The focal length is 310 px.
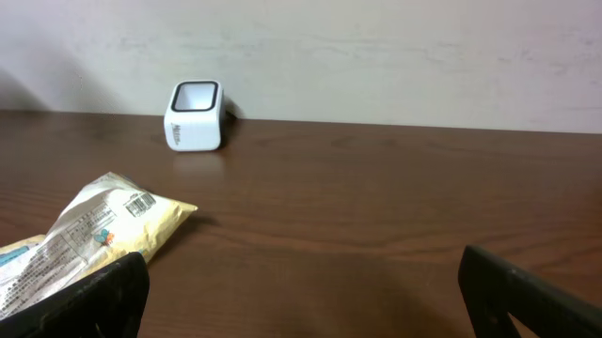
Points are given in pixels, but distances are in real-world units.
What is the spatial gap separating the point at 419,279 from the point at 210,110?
0.377 metres

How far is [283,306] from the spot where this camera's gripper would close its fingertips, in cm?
19.4

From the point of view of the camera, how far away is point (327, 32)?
51.4 cm

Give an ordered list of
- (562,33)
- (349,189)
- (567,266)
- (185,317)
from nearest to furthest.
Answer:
(185,317) < (567,266) < (349,189) < (562,33)

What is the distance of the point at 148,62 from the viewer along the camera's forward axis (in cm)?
58.3

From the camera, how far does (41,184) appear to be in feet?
1.429

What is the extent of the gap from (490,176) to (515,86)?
0.666 ft

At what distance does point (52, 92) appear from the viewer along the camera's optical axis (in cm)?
64.6

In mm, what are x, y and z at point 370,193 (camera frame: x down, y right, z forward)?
(35, 95, 405)

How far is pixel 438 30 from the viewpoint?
491mm

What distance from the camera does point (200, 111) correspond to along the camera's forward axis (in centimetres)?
48.2

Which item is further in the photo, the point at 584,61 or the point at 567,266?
the point at 584,61

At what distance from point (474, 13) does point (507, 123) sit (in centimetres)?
21.1

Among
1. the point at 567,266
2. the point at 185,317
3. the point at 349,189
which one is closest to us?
the point at 185,317

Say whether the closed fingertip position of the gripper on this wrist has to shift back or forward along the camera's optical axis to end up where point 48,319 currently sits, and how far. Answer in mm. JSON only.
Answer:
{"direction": "back", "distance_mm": 36}

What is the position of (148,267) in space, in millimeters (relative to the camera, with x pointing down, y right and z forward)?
(101, -152, 307)

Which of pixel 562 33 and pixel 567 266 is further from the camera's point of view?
pixel 562 33

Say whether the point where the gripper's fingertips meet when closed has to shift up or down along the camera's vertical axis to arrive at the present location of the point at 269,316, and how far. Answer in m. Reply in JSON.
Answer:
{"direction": "down", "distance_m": 0.093}

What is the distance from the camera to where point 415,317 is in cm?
25.6

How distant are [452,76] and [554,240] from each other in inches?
12.17

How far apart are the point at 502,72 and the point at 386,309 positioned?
46.4 centimetres

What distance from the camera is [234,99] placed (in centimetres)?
59.9

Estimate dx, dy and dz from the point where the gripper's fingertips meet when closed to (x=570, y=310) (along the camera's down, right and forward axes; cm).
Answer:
(-0.8, 5.1, -3.8)

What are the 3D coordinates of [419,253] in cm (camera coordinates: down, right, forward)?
(9.0, 12.5, 31.5)

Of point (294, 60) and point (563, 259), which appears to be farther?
point (294, 60)

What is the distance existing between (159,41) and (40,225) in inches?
14.38

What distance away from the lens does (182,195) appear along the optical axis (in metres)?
0.408
